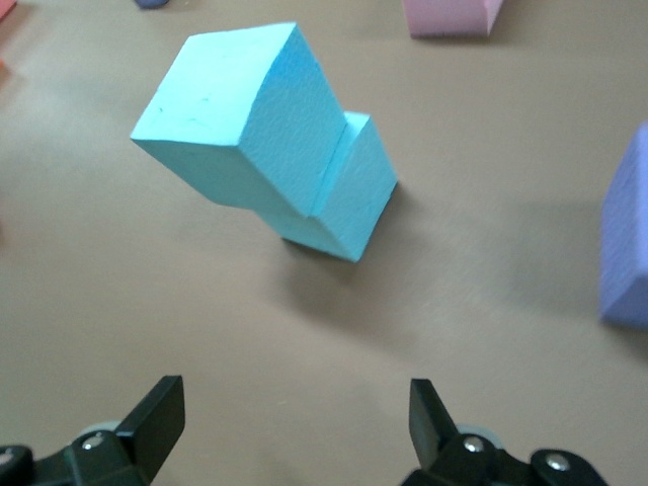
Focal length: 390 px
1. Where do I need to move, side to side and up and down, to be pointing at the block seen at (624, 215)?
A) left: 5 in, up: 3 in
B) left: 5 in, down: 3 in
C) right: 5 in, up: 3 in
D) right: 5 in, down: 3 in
C
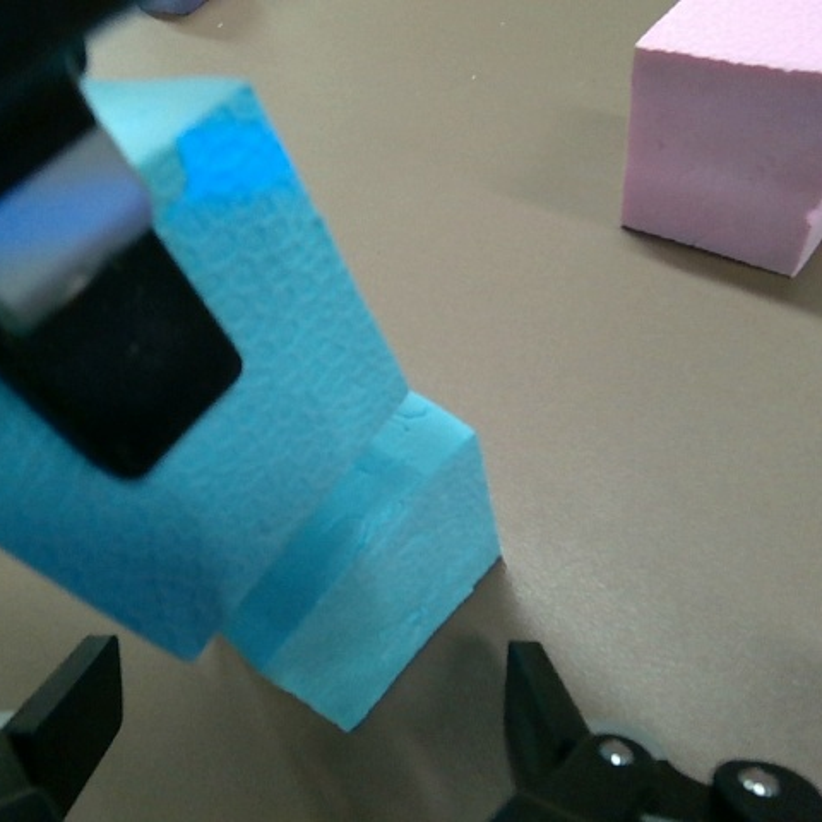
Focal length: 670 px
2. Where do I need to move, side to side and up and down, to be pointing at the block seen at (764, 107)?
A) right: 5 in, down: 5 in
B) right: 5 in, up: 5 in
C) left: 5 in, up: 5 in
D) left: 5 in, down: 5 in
B
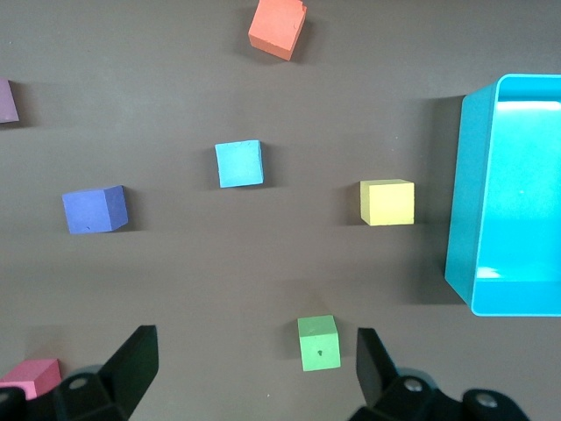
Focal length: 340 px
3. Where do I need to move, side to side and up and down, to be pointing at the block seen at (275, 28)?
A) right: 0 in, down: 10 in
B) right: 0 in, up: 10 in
B
